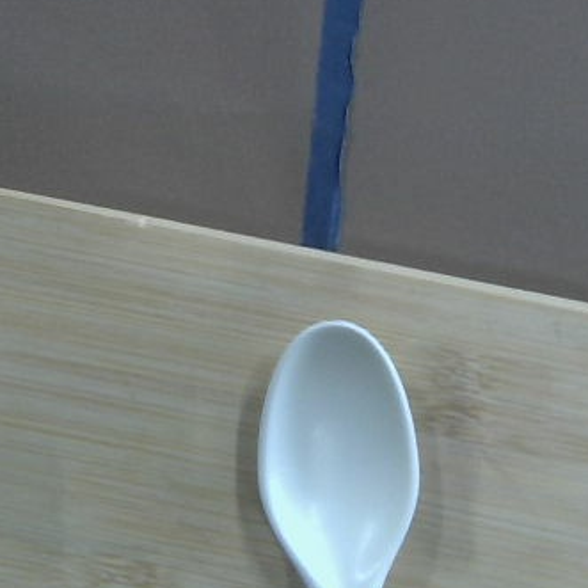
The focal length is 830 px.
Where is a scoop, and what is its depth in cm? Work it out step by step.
Pixel: (340, 466)
Endpoints: (258, 467), (418, 467)
Apparent size = 418 − 258 = 160 px
Real size ≈ 3.3 cm
Depth = focal length × real size ÷ apparent size = 830 × 3.3 ÷ 160 = 17.1 cm
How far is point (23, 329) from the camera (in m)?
0.184
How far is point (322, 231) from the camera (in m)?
0.202
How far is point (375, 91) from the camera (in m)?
0.207
